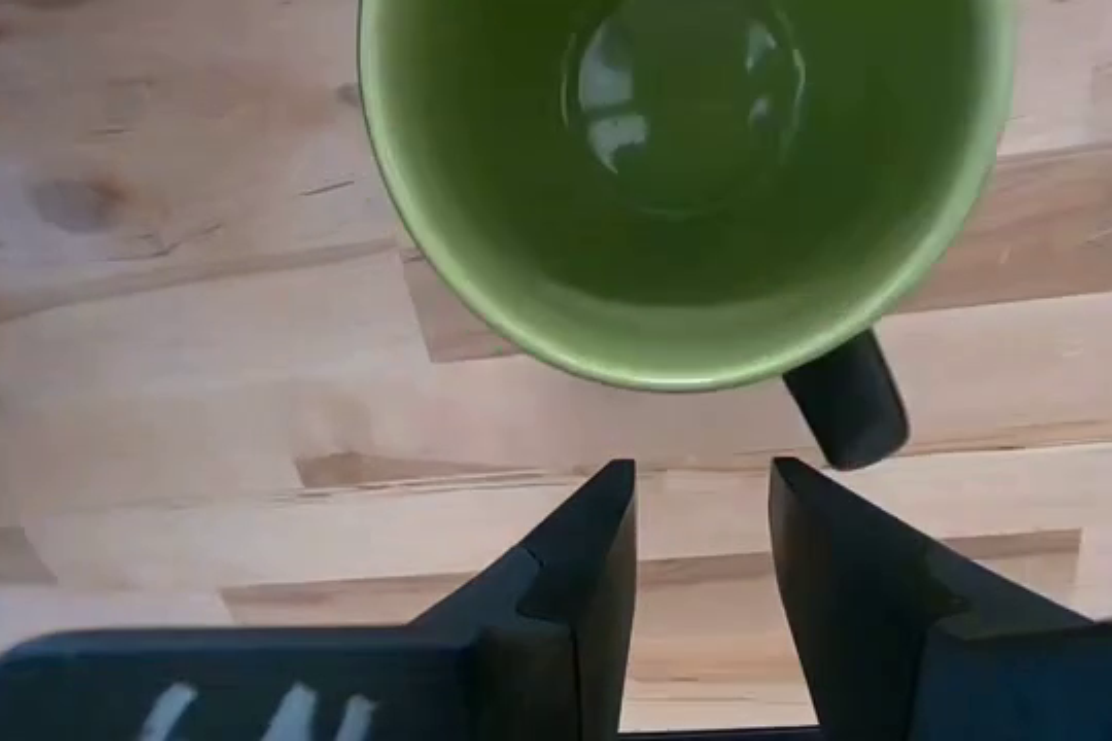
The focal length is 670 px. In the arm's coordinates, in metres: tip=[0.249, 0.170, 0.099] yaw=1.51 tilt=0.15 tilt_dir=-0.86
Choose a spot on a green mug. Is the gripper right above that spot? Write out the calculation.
Green mug: at (686, 171)
Where the gripper would land: (721, 276)
Gap right in the picture ≈ -0.011 m
Gap up in the picture ≈ 0.031 m
Picture right, in the arm's axes = (cos(yaw), sin(yaw)) = (cos(1.51), sin(1.51)) = (0.061, 0.998)
Picture up, in the arm's axes = (-sin(yaw), cos(yaw)) = (-0.998, 0.061)
Move = gap right * picture right + gap up * picture up = -0.011 * (0.061, 0.998) + 0.031 * (-0.998, 0.061) = (-0.032, -0.009) m
Goal = tip + move = (0.249, 0.170) + (-0.032, -0.009) = (0.217, 0.161) m
Length of the move = sqrt((-0.032)^2 + (-0.009)^2) = 0.033 m
Lined up (within 0.02 m)? 0.033 >= 0.02, so no
